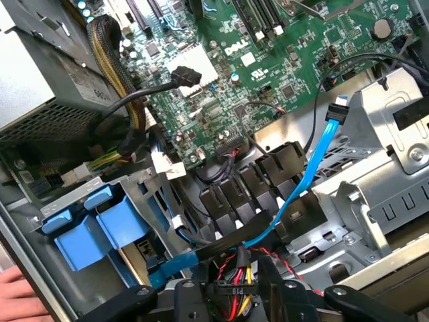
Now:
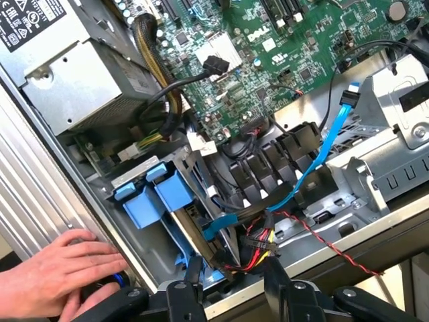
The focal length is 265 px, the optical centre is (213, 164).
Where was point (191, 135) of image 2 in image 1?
[156, 155]
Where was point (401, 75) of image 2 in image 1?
[393, 90]
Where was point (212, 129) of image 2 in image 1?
[184, 149]
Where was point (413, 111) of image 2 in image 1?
[408, 130]
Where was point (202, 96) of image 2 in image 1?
[173, 113]
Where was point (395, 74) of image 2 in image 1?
[386, 89]
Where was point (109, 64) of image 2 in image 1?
[45, 62]
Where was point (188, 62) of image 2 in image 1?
[158, 75]
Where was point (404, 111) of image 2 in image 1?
[399, 129]
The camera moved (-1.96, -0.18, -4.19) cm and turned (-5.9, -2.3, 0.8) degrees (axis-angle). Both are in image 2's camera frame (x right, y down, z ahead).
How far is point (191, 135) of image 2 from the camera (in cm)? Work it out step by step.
In image 1: (156, 155)
Lens distortion: small
Without the rotation = (156, 155) rotated by (5.9, 2.3, -0.8) degrees = (166, 128)
Parallax in x = 166 − 191 = -25 px
Pixels from centre = 166 − 213 = -47 px
Depth = (focal length × move right − pixels from centre × move ahead) ÷ parallax = (265 × (-1.96) − (-47) × (-4.19)) ÷ (-25) = (-519.4 − 196.93) ÷ (-25) = -716.33 ÷ (-25) = 28.7 cm
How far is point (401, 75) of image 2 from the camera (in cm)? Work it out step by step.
In image 1: (393, 90)
Lens distortion: small
Without the rotation = (393, 90) rotated by (5.9, 2.3, -0.8) degrees = (415, 54)
Parallax in y = 54 − 75 = -21 px
Pixels from centre = 54 − 164 = -110 px
Depth = (focal length × move down − pixels from centre × move ahead) ÷ parallax = (265 × (-0.18) − (-110) × (-4.19)) ÷ (-21) = (-47.7 − 460.9) ÷ (-21) = -508.6 ÷ (-21) = 24.2 cm
